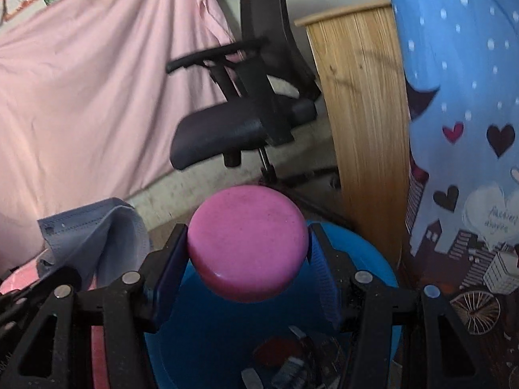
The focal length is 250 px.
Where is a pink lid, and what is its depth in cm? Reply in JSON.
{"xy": [248, 239], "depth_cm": 9.7}
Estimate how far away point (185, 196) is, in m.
1.273
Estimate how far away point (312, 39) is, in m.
0.518
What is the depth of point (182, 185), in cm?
124.8
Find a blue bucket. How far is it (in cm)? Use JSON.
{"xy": [199, 352], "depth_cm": 24.9}
